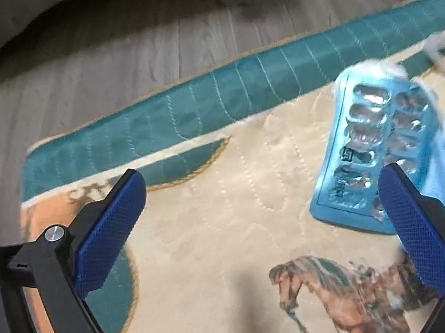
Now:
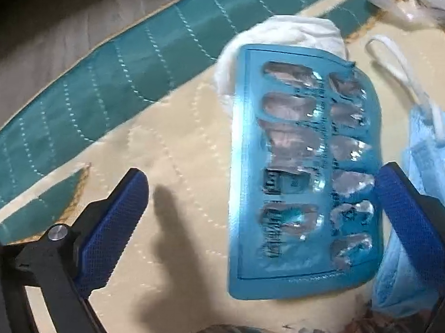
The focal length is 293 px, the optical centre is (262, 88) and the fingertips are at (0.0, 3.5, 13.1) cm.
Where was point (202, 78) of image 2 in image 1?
[321, 90]
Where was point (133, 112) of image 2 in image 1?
[270, 106]
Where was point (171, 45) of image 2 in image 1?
[300, 66]
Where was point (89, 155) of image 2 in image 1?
[232, 130]
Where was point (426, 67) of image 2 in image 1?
out of view
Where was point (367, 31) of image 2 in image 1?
[424, 77]
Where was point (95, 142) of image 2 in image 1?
[238, 121]
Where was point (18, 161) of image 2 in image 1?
[160, 126]
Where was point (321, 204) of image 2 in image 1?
[372, 173]
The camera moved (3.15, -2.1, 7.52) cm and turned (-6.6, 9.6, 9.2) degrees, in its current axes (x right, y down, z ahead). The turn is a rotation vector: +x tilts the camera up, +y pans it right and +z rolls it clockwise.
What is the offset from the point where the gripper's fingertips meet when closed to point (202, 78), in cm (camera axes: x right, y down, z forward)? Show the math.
Match in image 1: (321, 90)
Lens distortion: small
Corrected for the turn = (321, 90) rotated by (6.6, -9.6, -9.2) degrees = (268, 51)
Disparity in x = 268 - 202 = 66 px
Pixels from centre = 268 - 262 = 6 px
Depth = (focal length · move right - pixels from centre · move ahead) / disparity = (293 · 3.15 - 6 · 7.52) / 66 = (922.95 - 45.12) / 66 = 877.83 / 66 = 13.3 cm
Right of the camera = (x - centre x) · depth / focal length = (202 - 262) · 13.3 / 293 = -2.7 cm
Down from the camera = (y - centre y) · depth / focal length = (78 - 88) · 13.3 / 293 = -0.5 cm
Offset = (right, down, depth) - fingertips = (-2.7, -0.5, 13.3) - (0.0, 3.5, 13.1) = (-2.7, -4.0, 0.2) cm
Is that point where the fingertips would close? no
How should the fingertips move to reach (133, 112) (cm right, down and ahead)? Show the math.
Match in image 1: (270, 106)
Lens distortion: too large to triangulate
Depth by eye ≈ 12.7 cm
Right of the camera ≈ -6.0 cm
Down from the camera ≈ 1.1 cm
Offset = (right, down, depth) - fingertips = (-6.0, 1.1, 12.7) - (0.0, 3.5, 13.1) = (-6.0, -2.4, -0.4) cm
Is that point where the fingertips would close? no
